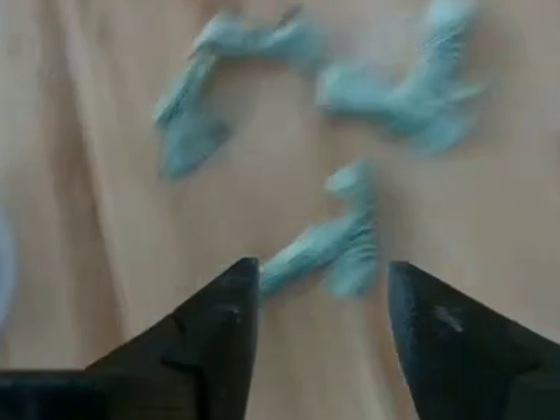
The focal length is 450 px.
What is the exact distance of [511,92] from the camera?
0.185 meters

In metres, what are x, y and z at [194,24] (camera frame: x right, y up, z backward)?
(-0.036, 0.078, -0.190)

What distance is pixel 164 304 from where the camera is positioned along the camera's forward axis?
6.81 inches

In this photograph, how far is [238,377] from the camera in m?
0.085

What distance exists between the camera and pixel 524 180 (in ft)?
0.590

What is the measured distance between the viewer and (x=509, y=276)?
0.174 meters

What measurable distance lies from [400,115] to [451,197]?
39mm

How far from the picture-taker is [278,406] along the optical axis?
168 millimetres

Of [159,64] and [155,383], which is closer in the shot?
[155,383]

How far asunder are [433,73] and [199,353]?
15.6cm

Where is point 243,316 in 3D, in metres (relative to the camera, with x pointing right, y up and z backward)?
(-0.007, -0.020, -0.085)

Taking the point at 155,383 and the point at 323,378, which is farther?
the point at 323,378

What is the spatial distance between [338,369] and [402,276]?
3.36 inches

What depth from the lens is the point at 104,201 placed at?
0.179m

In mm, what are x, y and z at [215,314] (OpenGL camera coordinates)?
(-11, -17, -76)

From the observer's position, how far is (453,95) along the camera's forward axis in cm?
17.8

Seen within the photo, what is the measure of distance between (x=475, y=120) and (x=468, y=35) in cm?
3.8

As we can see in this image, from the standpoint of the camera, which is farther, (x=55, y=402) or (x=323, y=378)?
(x=323, y=378)

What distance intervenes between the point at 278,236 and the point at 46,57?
0.121 metres

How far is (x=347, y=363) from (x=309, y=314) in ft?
0.075

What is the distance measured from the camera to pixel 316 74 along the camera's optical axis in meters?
0.186
